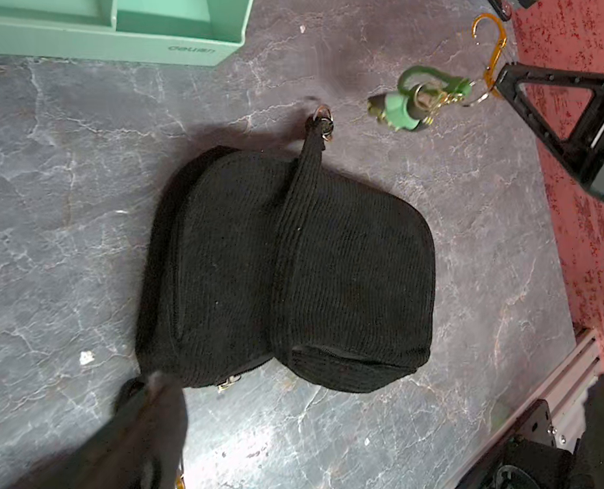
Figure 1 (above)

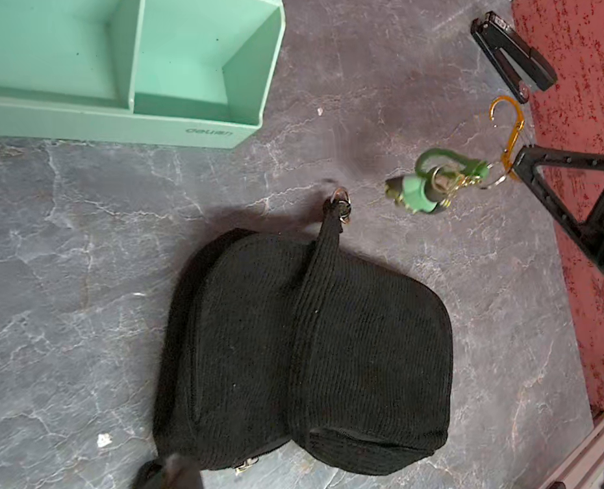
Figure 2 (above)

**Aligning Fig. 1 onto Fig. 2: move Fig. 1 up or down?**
down

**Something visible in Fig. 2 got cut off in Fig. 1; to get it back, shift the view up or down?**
up

